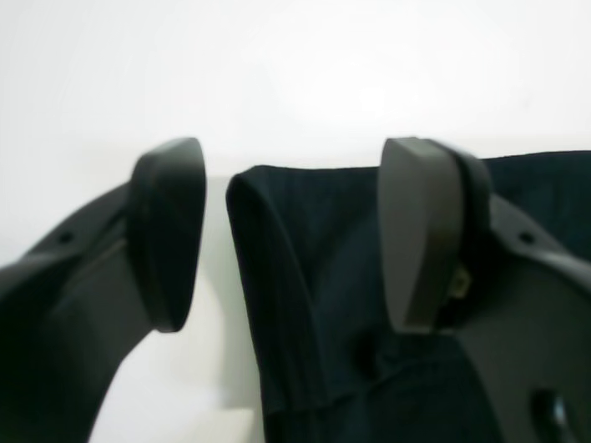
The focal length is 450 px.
Is it the point at (452, 245) or the point at (98, 19) that's closer to the camera? -> the point at (452, 245)
How far away from the viewer does the point at (181, 96) sit? A rough figure will do. Write numbers in words. -> twenty-seven centimetres
The point at (452, 245) from the point at (157, 117), distance? A rough figure will do. Write numbers in words. -> twenty-two centimetres
What depth does the camera see the point at (85, 124) at? A rough figure will do. Write numbers in words. -> twenty-six centimetres
